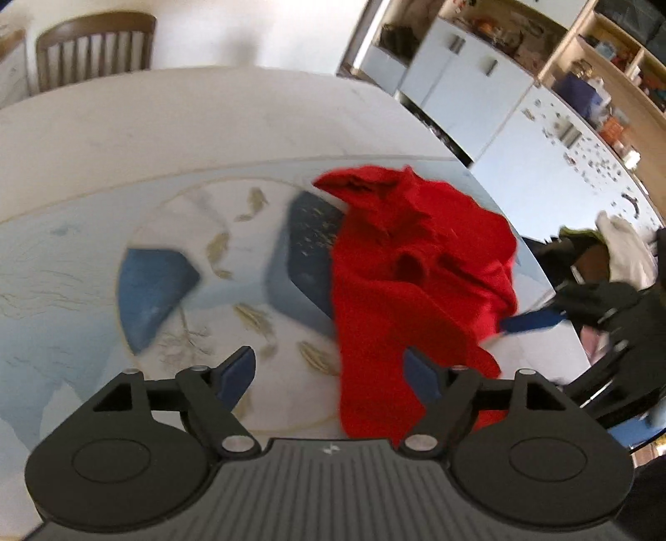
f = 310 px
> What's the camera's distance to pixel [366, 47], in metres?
Roughly 2.623 m.
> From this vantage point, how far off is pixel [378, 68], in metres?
Roughly 2.572 m.
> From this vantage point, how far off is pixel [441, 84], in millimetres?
It's roughly 1992 mm from the lens.
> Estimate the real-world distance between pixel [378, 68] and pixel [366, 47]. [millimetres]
Best guess: 362 mm.
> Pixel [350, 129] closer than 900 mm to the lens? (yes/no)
yes
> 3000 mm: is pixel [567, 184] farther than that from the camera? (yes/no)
no
